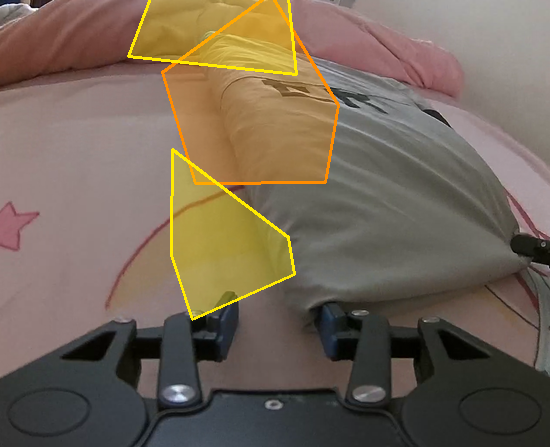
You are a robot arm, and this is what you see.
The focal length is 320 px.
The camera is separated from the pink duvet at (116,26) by 43.1cm.
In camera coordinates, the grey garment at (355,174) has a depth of 18.2cm.
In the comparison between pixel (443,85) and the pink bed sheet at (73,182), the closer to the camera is the pink bed sheet at (73,182).
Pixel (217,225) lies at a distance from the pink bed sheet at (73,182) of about 11.5cm.
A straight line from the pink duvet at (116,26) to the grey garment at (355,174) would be 51.8cm long.
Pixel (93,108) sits 30.3cm from the camera.
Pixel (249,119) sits 21.1cm from the camera.
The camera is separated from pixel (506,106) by 107.5cm.
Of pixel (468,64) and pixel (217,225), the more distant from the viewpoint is pixel (468,64).
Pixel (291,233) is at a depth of 15.4cm.
